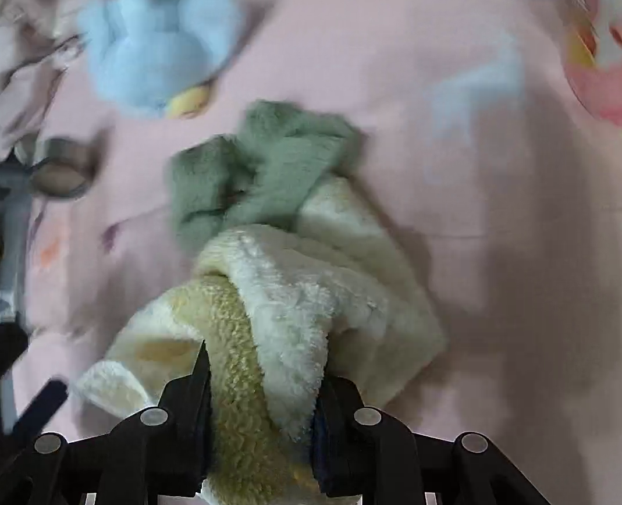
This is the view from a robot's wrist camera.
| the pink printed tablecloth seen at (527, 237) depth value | 11 cm |
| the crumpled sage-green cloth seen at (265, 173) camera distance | 14 cm |
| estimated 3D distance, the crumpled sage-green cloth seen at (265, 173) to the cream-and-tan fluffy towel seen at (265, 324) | 7 cm |
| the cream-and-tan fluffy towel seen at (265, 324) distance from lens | 9 cm |
